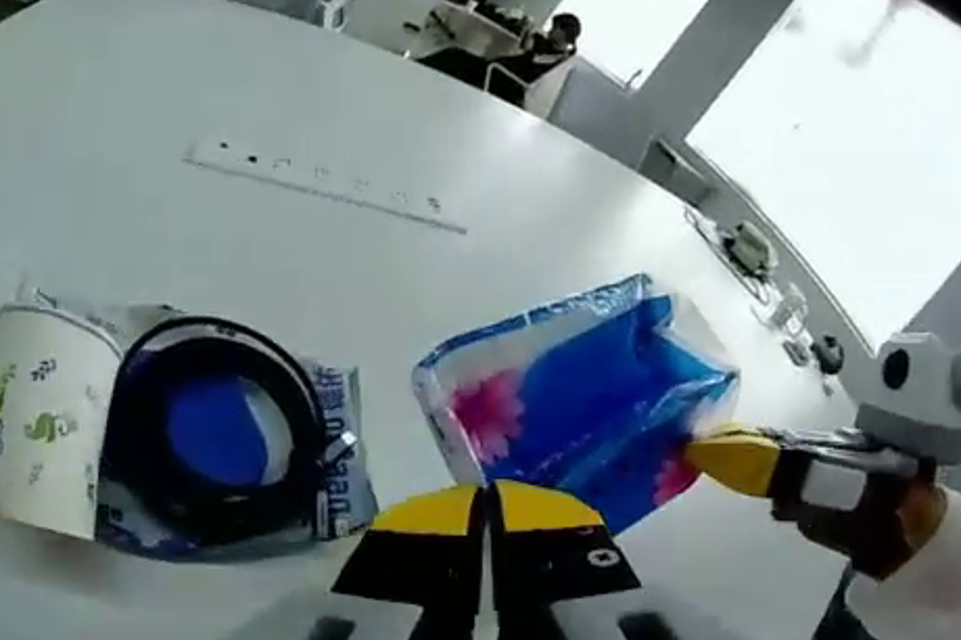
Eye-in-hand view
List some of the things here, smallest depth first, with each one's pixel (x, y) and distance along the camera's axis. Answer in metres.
1. blue and white packet: [596, 396]; 0.164 m
2. blue and white packet: [347, 503]; 0.187 m
3. white power strip: [337, 183]; 0.401 m

